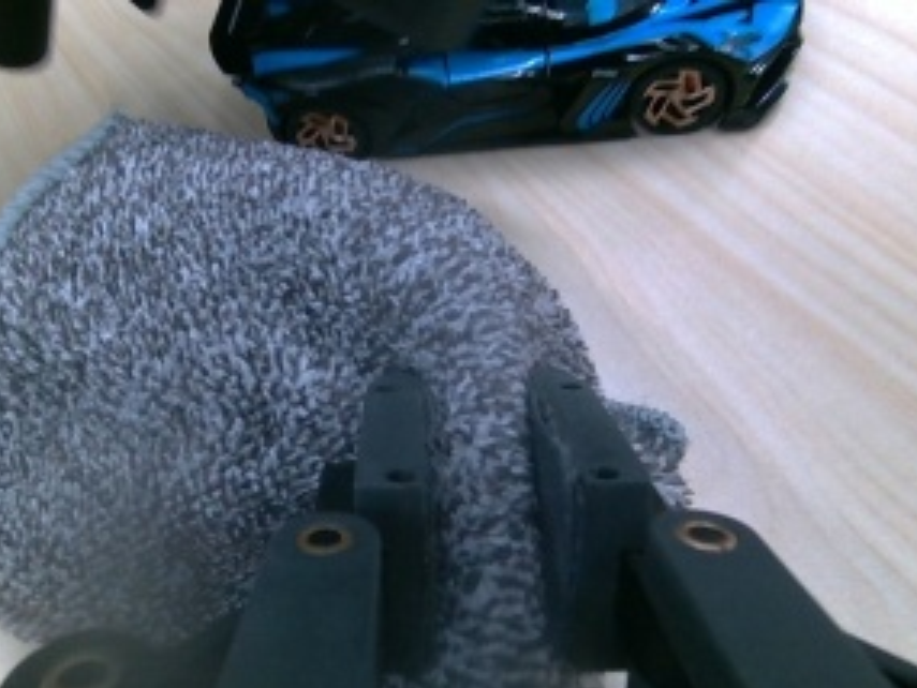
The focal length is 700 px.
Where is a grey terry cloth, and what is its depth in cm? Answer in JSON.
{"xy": [210, 274], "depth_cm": 10.3}
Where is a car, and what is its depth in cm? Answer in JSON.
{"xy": [571, 72], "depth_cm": 16.8}
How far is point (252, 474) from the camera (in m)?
0.099
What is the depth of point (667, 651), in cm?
6.3
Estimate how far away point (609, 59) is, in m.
0.165
